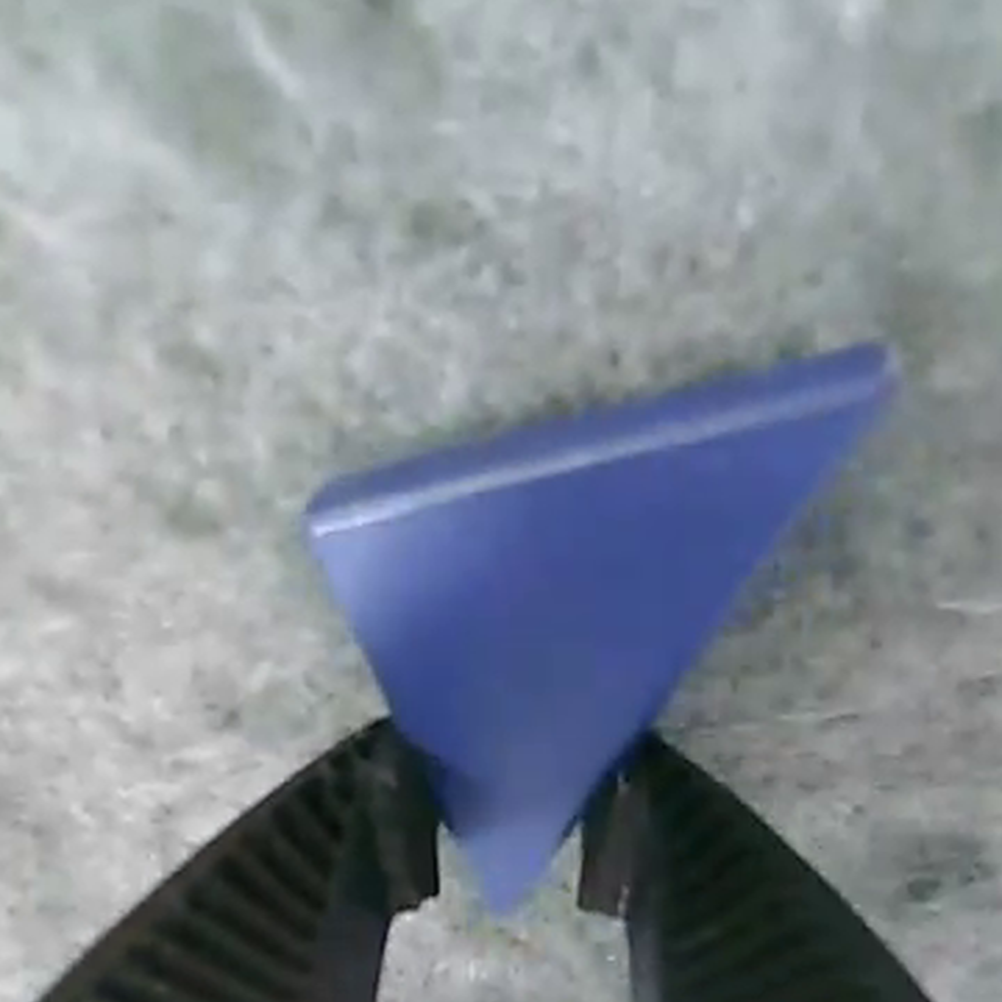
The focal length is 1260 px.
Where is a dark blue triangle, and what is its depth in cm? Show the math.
Position in the image: (594, 563)
Opposite edges: (442, 445), (707, 640)
Apparent size = √((707 − 442)² + (640 − 445)²) = 329 px
Actual size ≈ 2.7 cm
Distance = focal length × actual size / apparent size = 1260 × 2.7 / 329 = 10.3 cm
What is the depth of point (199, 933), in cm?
9.4
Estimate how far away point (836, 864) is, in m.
0.125
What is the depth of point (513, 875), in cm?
12.0
